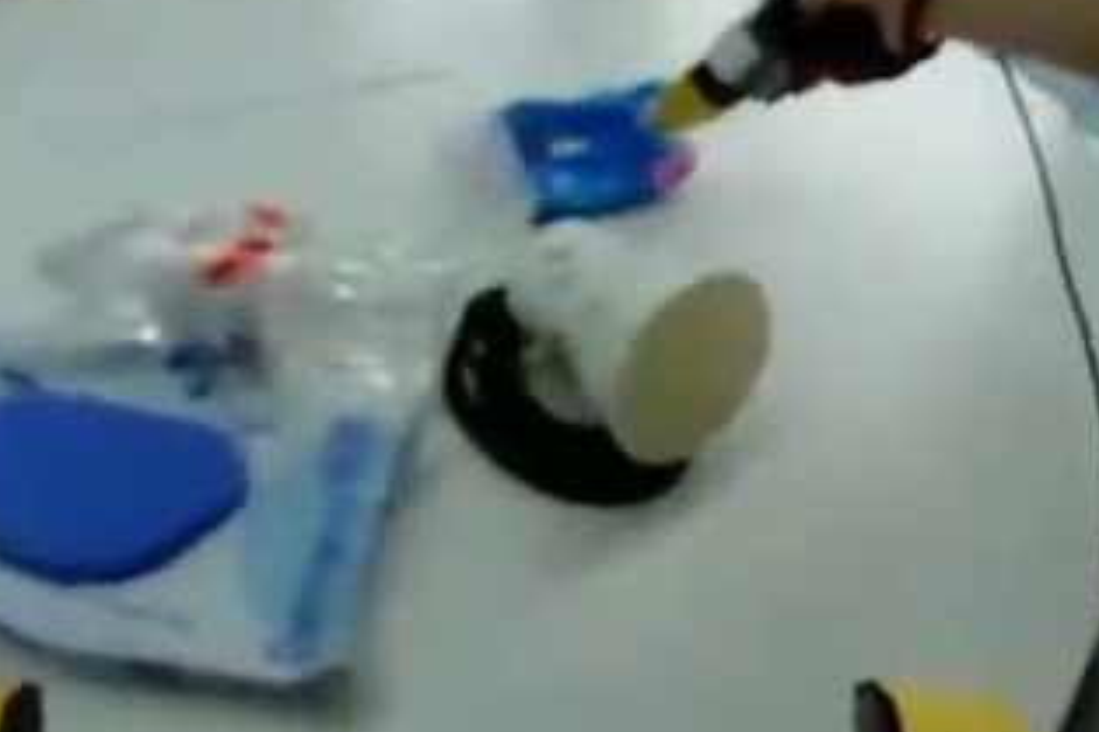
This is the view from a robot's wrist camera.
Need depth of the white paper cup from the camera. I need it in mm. 224 millimeters
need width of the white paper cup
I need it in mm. 52 millimeters
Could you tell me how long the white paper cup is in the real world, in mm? 91 millimeters
